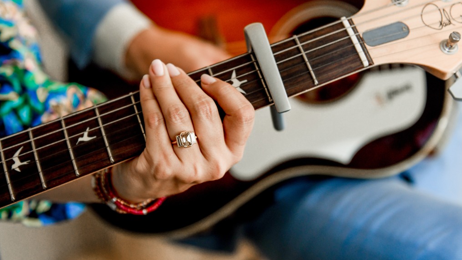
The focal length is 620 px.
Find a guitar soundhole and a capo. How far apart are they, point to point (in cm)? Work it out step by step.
Guitar soundhole: at (314, 22), depth ≈ 68.7 cm
Capo: at (267, 71), depth ≈ 47.0 cm
Gap across the image ≈ 10.4 cm
Depth gap = 68.7 - 47.0 = 21.7 cm
Total distance = sqrt(gap across the image^2 + depth gap^2) = sqrt(10.4^2 + 21.7^2) = 24.1 cm
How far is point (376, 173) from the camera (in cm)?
70.8
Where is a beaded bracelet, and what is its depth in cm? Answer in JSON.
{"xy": [114, 199], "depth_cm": 52.9}
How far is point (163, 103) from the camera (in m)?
0.467
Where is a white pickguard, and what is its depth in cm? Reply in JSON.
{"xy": [337, 122], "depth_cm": 69.9}
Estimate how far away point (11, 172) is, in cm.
48.7
